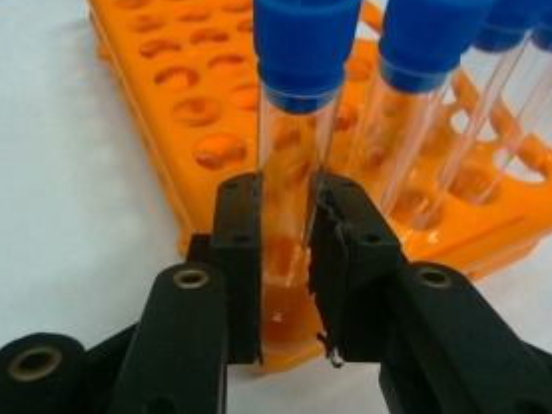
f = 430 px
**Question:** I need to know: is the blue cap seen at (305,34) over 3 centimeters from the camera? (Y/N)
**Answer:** Y

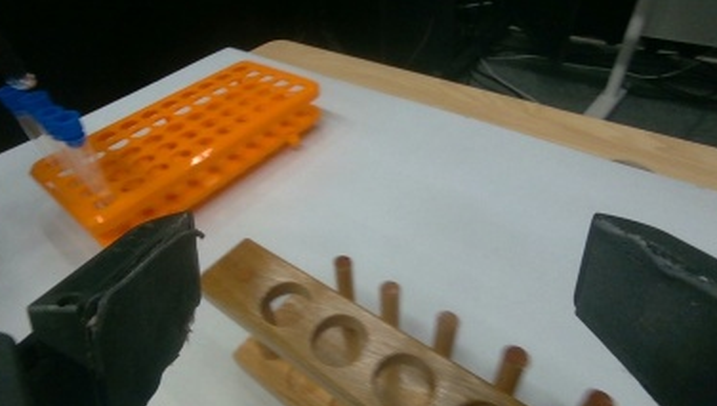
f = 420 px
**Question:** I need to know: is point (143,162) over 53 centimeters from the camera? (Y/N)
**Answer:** N

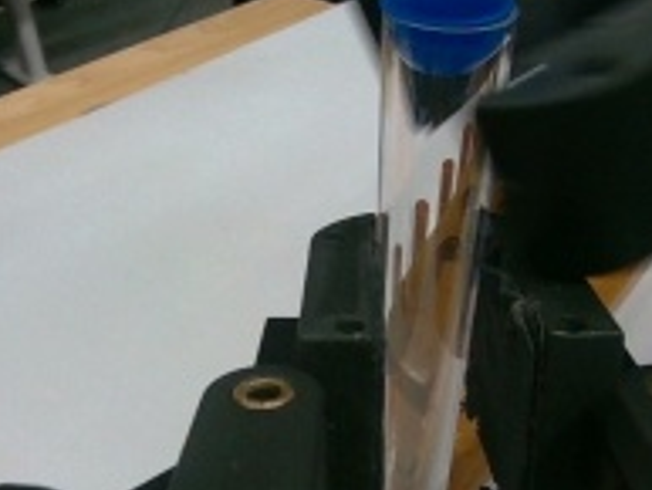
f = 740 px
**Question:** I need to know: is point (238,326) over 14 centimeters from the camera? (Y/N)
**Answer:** Y

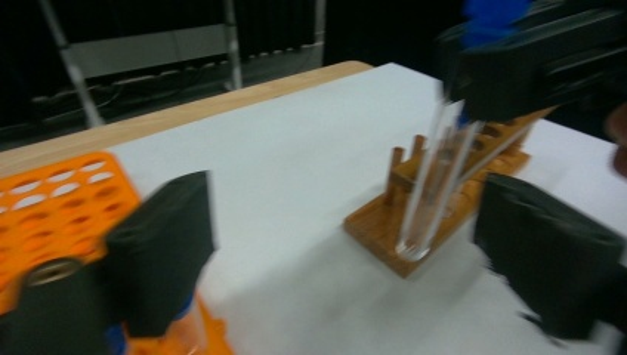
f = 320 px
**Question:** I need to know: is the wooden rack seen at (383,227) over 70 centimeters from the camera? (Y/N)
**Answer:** N

